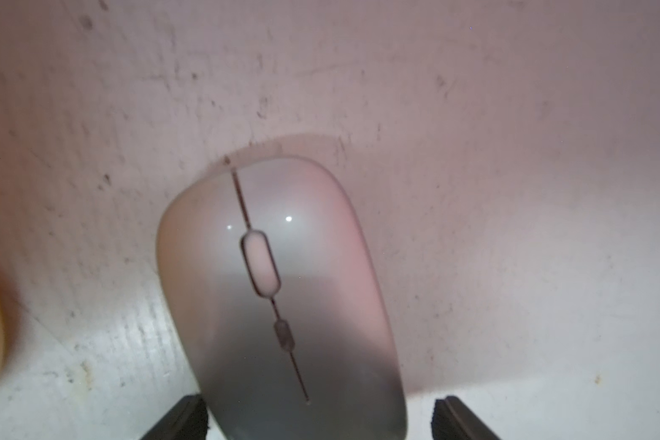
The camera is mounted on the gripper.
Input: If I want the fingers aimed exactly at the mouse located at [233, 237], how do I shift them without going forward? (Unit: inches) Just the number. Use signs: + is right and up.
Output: (-1.0, +2.2)
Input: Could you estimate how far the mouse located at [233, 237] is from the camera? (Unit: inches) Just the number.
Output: 3.0
